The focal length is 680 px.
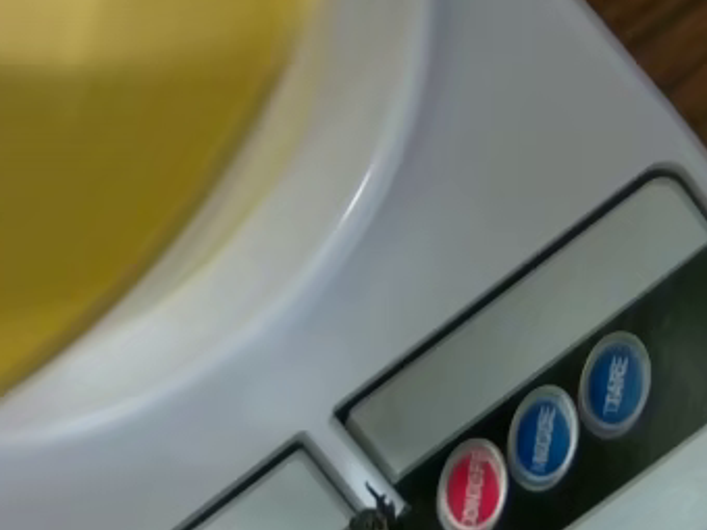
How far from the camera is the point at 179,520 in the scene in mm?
111

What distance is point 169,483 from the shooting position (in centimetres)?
11.2

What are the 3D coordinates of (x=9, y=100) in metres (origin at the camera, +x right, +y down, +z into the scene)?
(-0.050, -0.024, 0.103)

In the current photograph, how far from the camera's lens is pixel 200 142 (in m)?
0.095

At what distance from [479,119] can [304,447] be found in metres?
0.060

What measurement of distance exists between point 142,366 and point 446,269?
0.159ft

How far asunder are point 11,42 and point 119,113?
0.021 metres

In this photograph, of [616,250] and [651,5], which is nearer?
[616,250]

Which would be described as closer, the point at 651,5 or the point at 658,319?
the point at 658,319

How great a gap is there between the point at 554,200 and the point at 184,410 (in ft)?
0.226

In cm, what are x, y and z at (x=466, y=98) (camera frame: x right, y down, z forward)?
(1.8, -2.7, 10.9)

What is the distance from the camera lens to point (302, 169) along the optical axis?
3.87 inches

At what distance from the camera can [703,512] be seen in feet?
0.342

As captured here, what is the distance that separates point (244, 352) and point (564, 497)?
0.186 ft

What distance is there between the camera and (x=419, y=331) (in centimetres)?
10.8

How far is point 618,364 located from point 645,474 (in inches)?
0.74

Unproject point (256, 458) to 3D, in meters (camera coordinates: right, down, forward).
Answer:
(-0.016, 0.032, 0.110)

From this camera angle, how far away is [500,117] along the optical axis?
109 mm

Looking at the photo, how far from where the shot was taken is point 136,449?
0.112 metres

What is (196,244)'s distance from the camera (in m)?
0.098

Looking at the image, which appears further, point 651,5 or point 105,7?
point 651,5
